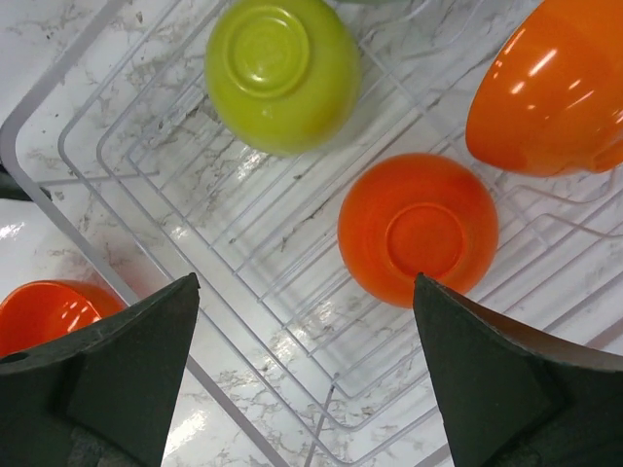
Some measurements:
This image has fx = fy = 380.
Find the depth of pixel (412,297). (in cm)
24.2

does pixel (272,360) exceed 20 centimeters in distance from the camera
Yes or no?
Yes

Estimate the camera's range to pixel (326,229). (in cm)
31.4

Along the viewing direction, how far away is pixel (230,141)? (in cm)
31.8

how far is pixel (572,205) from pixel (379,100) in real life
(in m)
0.166

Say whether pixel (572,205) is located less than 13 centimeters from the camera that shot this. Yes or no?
No

